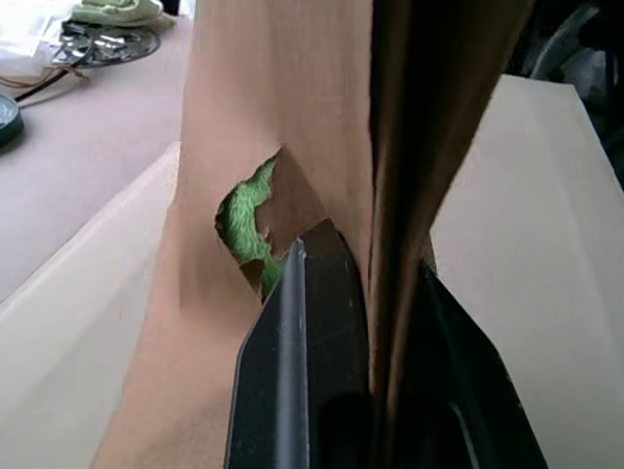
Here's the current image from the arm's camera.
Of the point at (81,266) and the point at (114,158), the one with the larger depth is the point at (114,158).
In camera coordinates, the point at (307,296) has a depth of 0.070m.
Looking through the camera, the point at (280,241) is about 0.119m away.
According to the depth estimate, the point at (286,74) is 0.109m from the camera.
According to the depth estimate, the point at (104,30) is 0.688m from the camera.
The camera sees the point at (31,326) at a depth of 0.278m.
